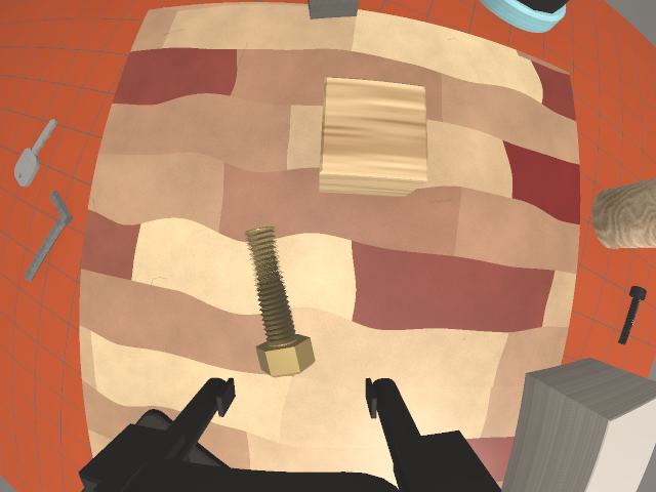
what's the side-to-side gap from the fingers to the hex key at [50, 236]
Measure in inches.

left by 6.7

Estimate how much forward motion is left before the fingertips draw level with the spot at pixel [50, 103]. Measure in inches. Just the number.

1.1

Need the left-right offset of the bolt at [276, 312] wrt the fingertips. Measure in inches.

left by 0.4

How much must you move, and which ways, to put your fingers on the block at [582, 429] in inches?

right by 5.7, down by 0.9 and back by 1.5

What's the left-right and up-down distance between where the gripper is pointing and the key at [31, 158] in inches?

left by 8.2 and up by 5.3

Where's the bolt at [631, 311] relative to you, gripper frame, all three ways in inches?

right by 9.8, up by 0.8 and forward by 0.8

